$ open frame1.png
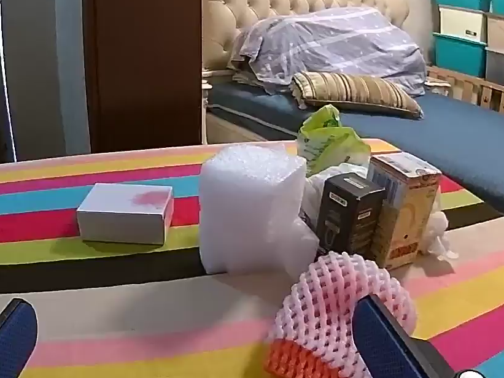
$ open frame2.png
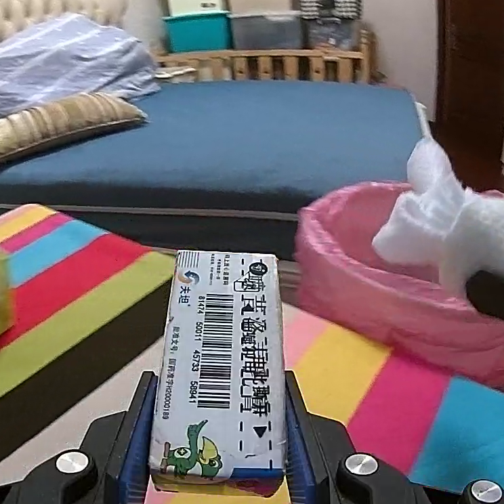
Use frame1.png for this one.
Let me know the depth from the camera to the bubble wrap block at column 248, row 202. 10.8 inches
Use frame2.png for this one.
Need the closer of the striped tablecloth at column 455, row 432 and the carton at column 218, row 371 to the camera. the carton
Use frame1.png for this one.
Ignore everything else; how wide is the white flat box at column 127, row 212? 3.8 inches
